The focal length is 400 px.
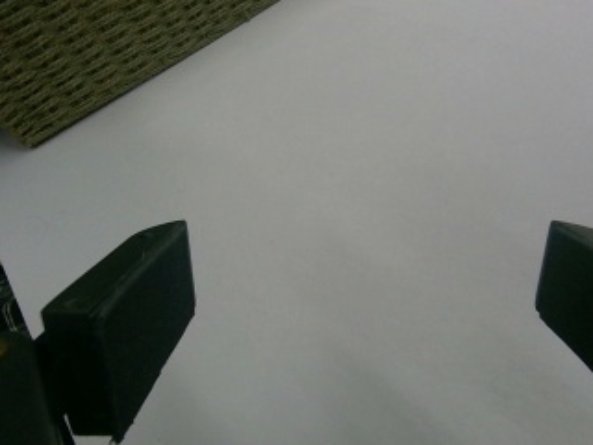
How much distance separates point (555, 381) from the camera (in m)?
0.17

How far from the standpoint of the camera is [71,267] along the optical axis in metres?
0.28

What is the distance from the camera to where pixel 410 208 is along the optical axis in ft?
0.79

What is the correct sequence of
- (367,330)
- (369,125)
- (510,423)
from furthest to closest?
(369,125) > (367,330) > (510,423)

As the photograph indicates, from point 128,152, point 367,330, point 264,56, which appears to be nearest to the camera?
point 367,330

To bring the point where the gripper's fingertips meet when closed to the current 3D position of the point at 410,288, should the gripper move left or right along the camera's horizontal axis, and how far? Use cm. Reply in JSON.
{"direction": "right", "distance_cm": 4.4}

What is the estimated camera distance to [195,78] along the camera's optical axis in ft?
1.23

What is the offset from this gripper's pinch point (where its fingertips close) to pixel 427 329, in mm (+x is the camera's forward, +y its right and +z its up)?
(86, 48, -47)

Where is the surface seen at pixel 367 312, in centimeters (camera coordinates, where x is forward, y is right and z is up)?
(21.0, 3.8, -4.7)

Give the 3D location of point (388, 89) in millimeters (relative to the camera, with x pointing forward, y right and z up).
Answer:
(307, 71, 103)

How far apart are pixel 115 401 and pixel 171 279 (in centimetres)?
2.5

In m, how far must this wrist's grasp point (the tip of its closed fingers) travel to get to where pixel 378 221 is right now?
0.13

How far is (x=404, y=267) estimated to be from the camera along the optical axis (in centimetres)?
22.0

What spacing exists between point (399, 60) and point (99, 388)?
0.33m

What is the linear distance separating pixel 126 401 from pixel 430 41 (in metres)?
0.35

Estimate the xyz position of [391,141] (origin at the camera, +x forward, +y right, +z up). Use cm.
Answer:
(27.5, 6.7, 5.6)

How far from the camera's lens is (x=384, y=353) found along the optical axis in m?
0.20

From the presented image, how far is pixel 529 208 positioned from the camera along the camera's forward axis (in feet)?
0.72

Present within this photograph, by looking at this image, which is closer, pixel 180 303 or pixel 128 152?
pixel 180 303

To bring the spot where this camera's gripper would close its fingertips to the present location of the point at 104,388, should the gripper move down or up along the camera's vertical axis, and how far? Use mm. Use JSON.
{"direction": "down", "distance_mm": 20}

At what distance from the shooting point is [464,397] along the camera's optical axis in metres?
0.18

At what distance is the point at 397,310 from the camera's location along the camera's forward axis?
0.680 feet

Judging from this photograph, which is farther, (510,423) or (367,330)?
(367,330)

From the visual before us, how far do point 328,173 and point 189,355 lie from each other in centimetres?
14.1

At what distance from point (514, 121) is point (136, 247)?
0.26 meters

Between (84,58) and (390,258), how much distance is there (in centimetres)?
30.6

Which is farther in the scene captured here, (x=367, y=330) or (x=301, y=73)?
(x=301, y=73)
